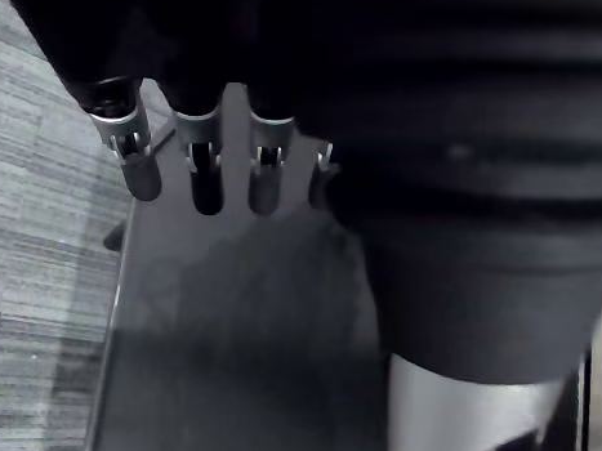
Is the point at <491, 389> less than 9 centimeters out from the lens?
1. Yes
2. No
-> 1.
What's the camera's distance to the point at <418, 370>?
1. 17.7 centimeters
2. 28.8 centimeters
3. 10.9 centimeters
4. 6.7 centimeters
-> 4.
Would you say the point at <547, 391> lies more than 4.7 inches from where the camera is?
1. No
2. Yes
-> 1.
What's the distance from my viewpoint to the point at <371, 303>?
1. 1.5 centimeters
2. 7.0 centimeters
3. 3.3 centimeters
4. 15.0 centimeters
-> 4.
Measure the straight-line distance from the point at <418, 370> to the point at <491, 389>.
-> 1.1 centimeters
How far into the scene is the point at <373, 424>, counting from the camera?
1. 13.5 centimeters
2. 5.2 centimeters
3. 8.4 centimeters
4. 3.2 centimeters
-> 1.
